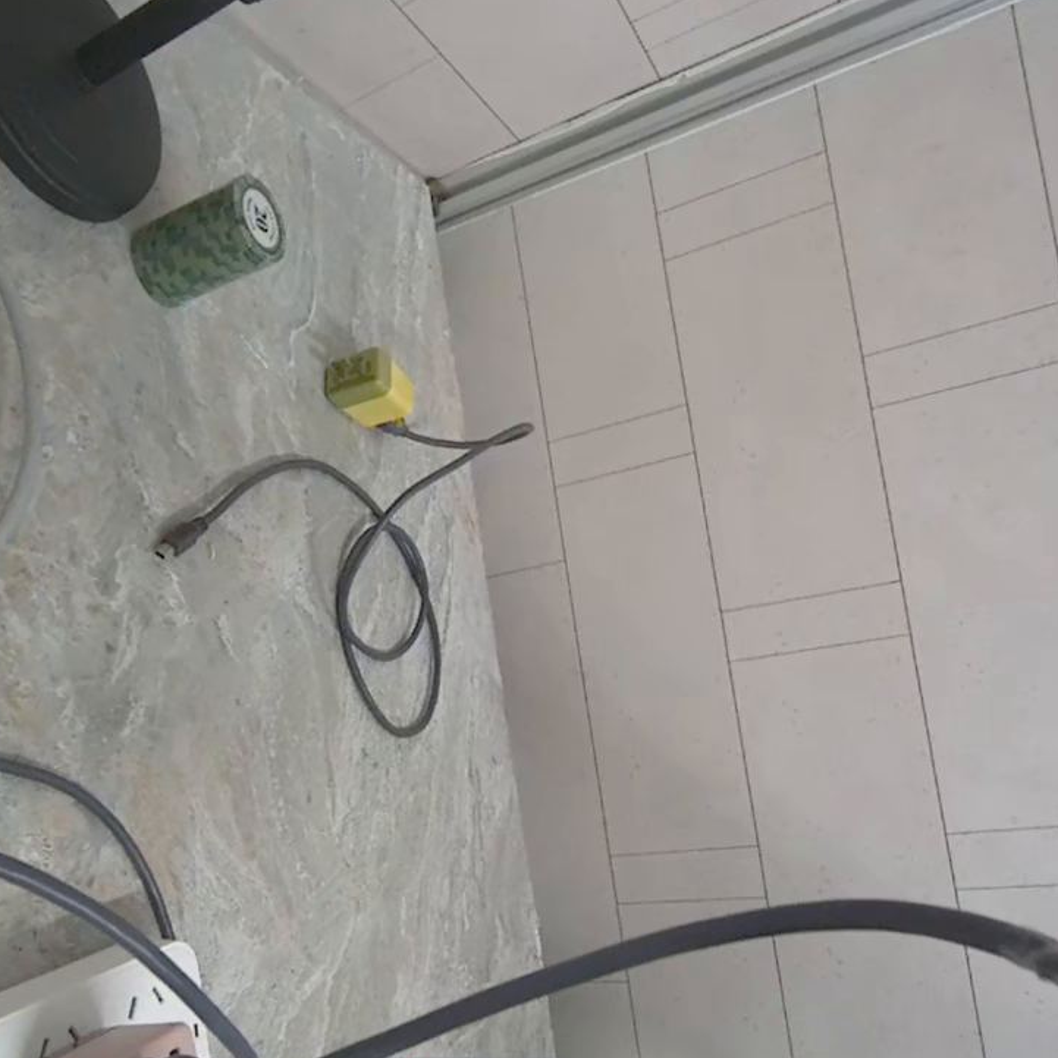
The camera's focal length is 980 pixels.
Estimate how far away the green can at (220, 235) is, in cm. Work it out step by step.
Real size ≈ 7.5 cm
Opposite edges: (135, 274), (277, 210)
Size in pixels = √((277 − 135)² + (274 − 210)²) = 156 px
Depth = focal length × real size ÷ size in pixels = 980 × 7.5 ÷ 156 = 47.1 cm
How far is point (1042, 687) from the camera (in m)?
0.678
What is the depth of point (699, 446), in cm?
78.0
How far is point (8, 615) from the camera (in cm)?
38.2
